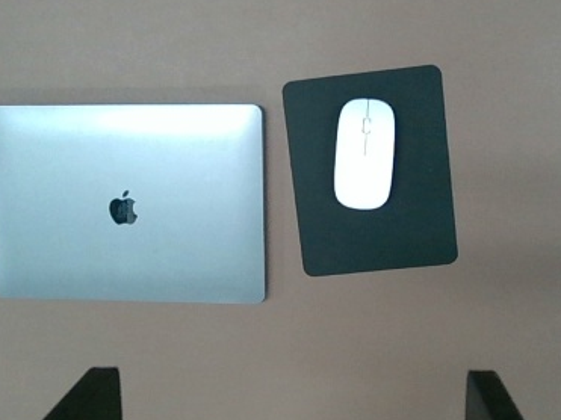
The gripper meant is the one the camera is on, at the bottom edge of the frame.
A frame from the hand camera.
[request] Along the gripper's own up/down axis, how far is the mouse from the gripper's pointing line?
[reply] 8.3 centimeters up.
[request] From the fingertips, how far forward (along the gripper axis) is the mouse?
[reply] ~43.3 centimeters.
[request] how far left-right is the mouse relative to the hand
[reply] 4.6 centimeters right.
